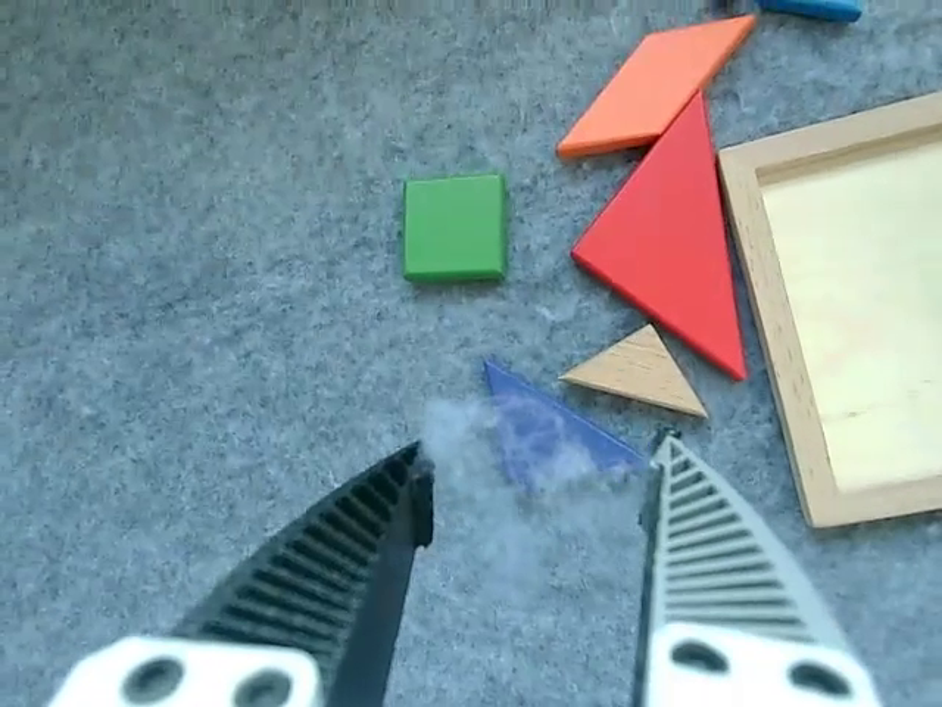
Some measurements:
1. Set the gripper width for the green square near (455, 226): how wide is it? [centimeters] No need to be exact. Digits only.
4
2. Find the distance between the green square near (455, 226) and the orange parallelogram near (655, 81). [centimeters] No need to be exact. Digits only.
8
3. what is distance of the green square near (455, 226) to the camera
[centimeters] No need to be exact. Digits only.
22
